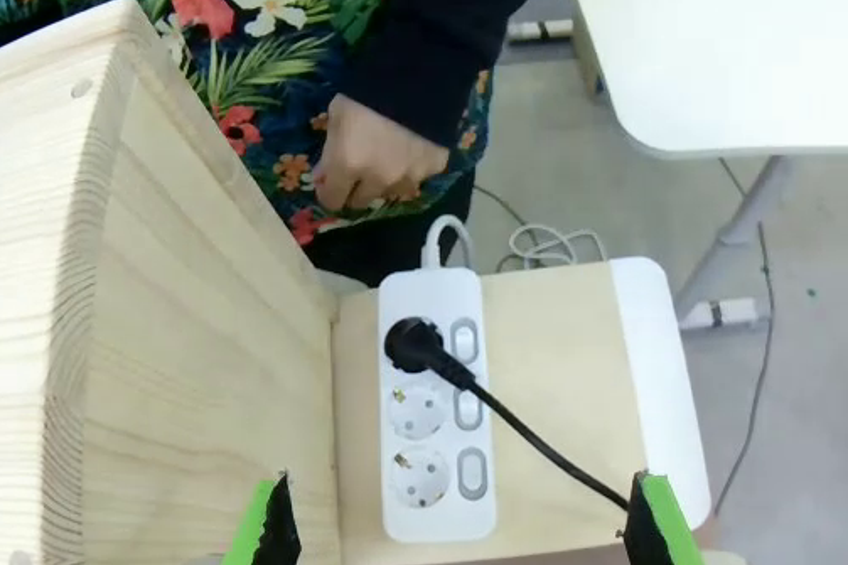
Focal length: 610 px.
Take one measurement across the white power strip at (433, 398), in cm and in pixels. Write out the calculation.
Actual size ≈ 17.6 cm
Endpoints: (426, 268), (441, 541)
Size in the image = √((441 − 426)² + (541 − 268)²) = 273 px
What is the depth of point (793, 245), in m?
1.43
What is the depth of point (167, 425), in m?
0.19
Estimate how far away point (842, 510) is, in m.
1.19
